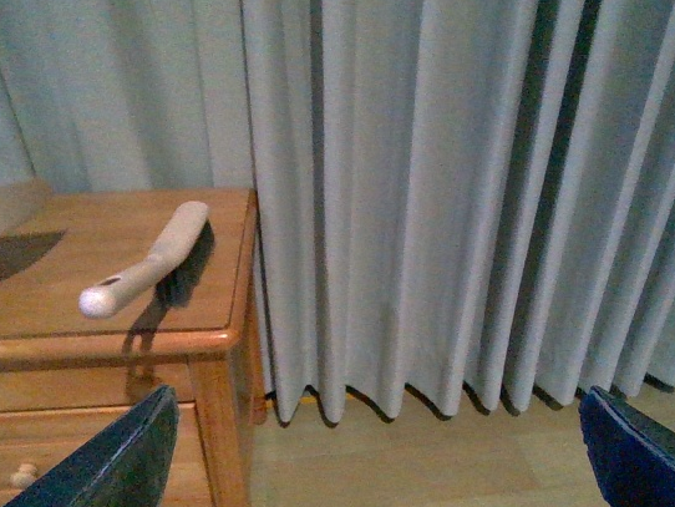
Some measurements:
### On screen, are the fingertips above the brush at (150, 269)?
No

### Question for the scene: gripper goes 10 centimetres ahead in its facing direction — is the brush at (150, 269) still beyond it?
Yes

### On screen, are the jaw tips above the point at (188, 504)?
Yes

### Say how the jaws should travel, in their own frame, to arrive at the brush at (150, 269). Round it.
Left: 17 centimetres, then down: 13 centimetres, then forward: 31 centimetres

